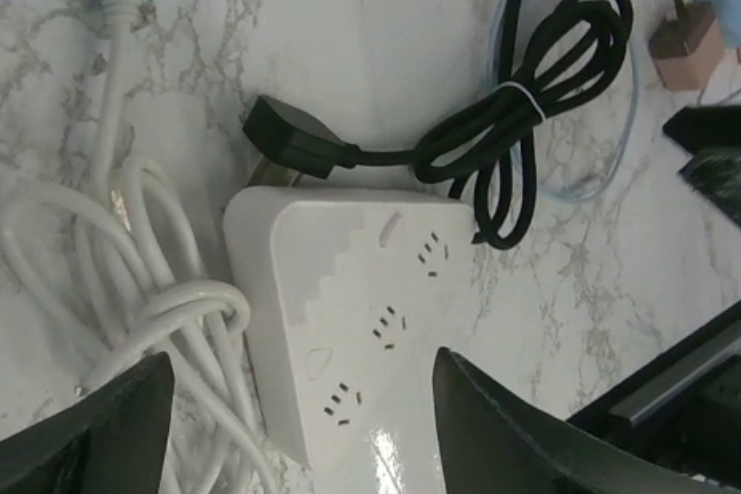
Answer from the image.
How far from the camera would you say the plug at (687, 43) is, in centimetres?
Approximately 40.4 centimetres.

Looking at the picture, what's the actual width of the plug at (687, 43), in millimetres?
Approximately 48 millimetres.

